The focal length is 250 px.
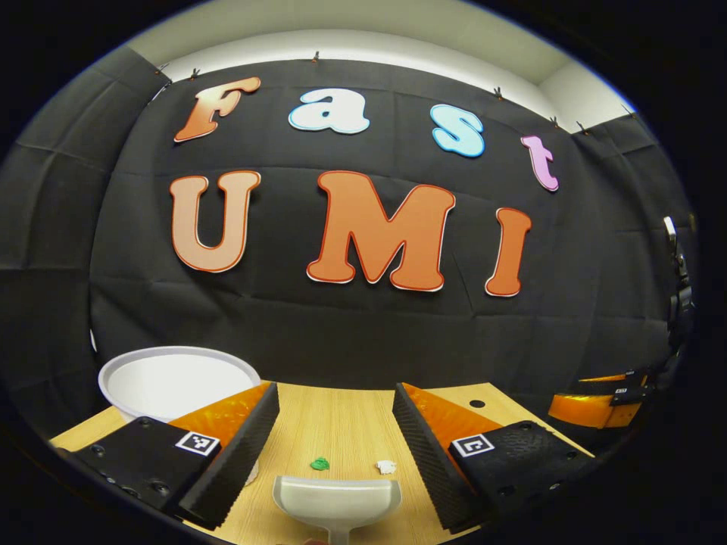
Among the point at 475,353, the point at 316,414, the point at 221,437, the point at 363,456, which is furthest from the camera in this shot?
the point at 475,353

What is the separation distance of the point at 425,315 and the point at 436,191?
38.0 cm

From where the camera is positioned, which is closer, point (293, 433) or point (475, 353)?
point (293, 433)

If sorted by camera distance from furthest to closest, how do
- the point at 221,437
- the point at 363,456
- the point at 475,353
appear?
1. the point at 475,353
2. the point at 363,456
3. the point at 221,437

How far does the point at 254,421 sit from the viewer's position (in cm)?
8.6

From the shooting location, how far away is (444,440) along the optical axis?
0.071m

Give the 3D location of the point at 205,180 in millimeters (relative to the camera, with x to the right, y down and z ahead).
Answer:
(-430, -298, 524)

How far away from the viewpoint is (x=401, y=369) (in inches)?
25.85

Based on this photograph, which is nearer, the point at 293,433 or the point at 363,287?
the point at 293,433

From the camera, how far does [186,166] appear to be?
0.517m

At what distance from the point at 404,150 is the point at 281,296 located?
557 millimetres

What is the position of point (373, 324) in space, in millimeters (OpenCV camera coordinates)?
(29, 156, 629)

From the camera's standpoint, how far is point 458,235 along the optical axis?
627 millimetres

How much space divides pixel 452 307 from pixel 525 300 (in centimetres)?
29.6

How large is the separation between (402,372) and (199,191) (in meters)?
0.835

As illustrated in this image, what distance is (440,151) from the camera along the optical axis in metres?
0.598

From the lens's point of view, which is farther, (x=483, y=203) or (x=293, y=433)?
(x=483, y=203)

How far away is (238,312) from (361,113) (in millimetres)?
740

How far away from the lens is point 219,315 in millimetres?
577

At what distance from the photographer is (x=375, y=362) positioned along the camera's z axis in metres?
0.644

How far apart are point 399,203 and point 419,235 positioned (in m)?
0.103

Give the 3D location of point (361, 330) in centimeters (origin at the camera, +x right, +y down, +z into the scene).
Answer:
(-0.3, 17.5, 62.7)

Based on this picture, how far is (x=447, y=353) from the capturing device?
67.3 centimetres
